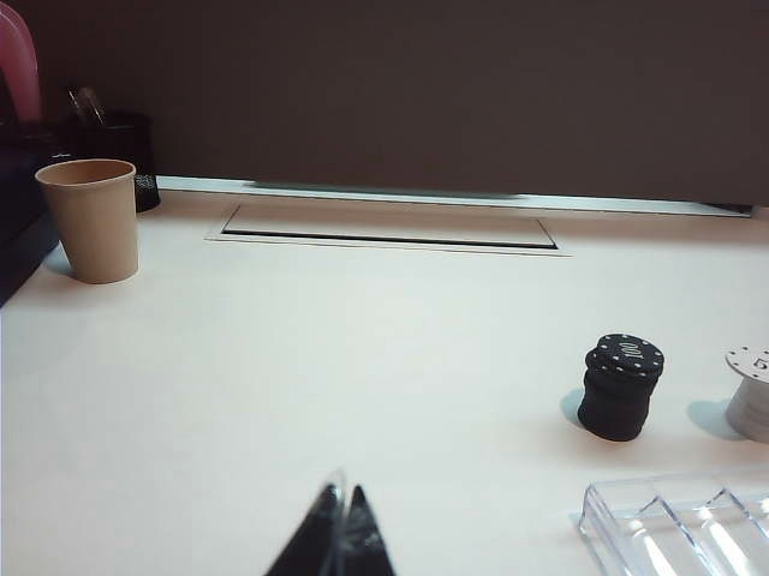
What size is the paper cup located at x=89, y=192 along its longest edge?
10.6 centimeters

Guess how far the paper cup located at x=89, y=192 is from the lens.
42.3 centimeters

